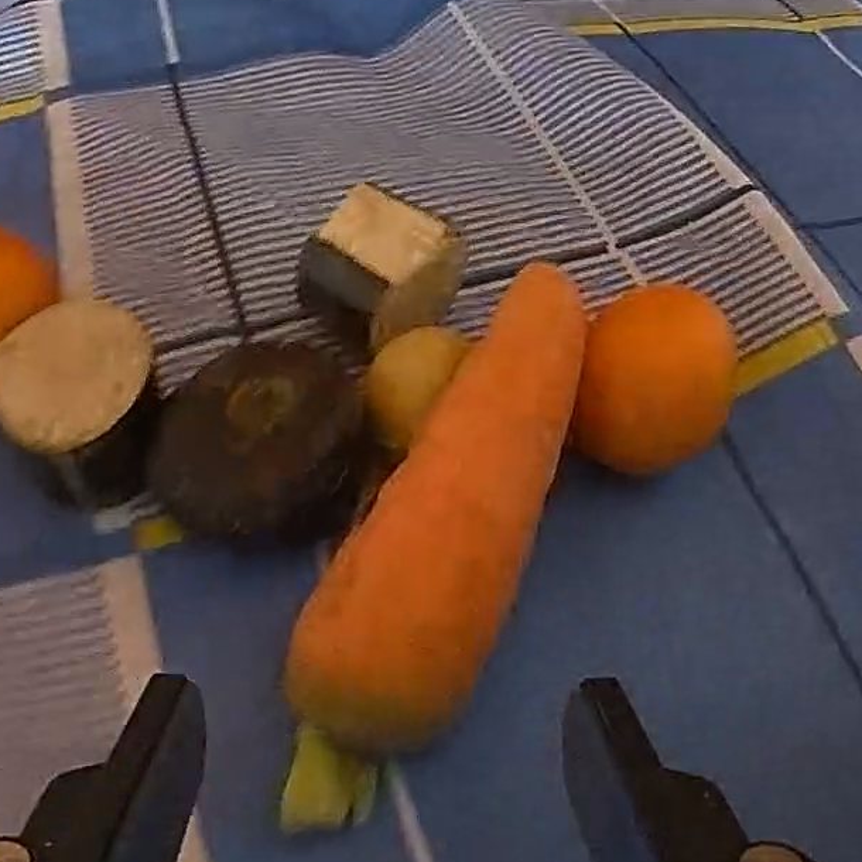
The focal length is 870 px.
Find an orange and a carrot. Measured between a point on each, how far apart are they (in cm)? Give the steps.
Orange: at (657, 352), depth ≈ 16.1 cm
Carrot: at (399, 626), depth ≈ 13.1 cm
Difference across the image ≈ 6.9 cm
Depth difference = 16.1 − 13.1 = 3.0 cm
Distance = √(difference across the image² + depth difference²) = √(6.9² + 3.0²) = 7.5 cm
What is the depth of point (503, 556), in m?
0.139
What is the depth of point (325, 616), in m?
0.134
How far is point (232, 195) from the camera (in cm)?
22.0
